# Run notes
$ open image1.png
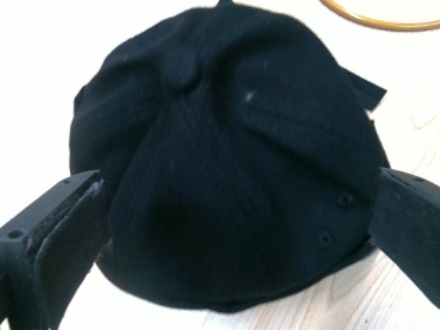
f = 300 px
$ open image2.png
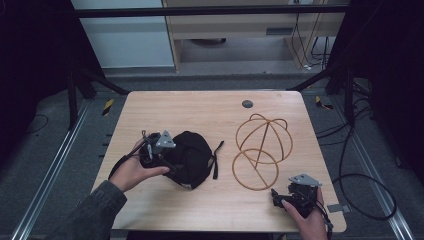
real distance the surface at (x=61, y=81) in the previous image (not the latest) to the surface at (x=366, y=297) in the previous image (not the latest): 290 mm
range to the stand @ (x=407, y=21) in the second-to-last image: 236 mm
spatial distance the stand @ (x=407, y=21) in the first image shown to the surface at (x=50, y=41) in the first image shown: 313 mm
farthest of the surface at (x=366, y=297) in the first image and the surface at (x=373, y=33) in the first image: the surface at (x=373, y=33) in the first image
